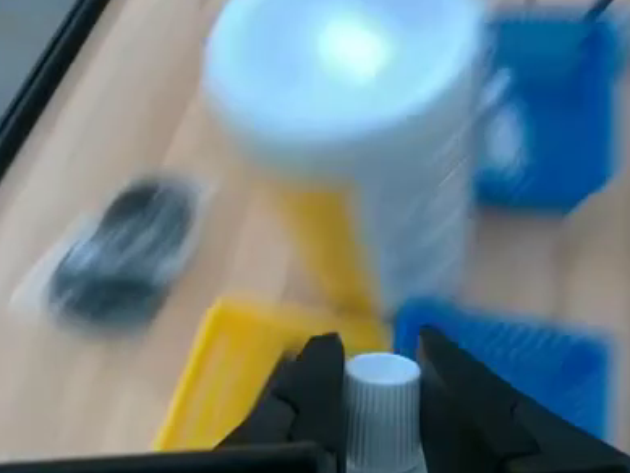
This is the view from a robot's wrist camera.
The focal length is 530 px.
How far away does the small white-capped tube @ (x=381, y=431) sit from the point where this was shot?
88 millimeters

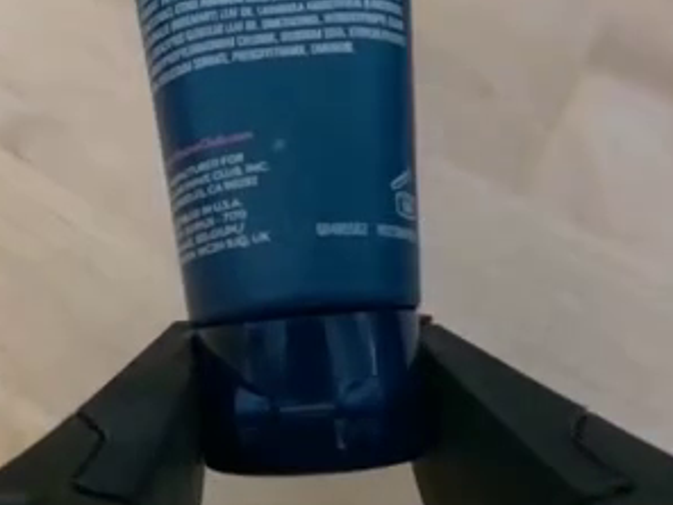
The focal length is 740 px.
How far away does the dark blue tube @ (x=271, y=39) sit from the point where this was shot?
86 millimeters

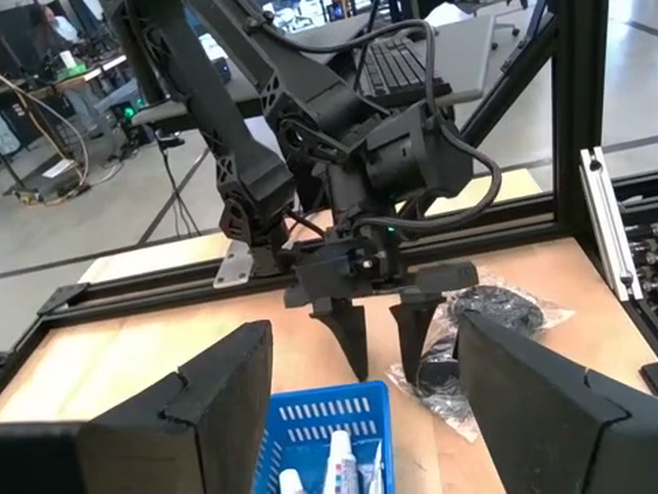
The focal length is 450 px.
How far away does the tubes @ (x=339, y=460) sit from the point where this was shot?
334 millimeters

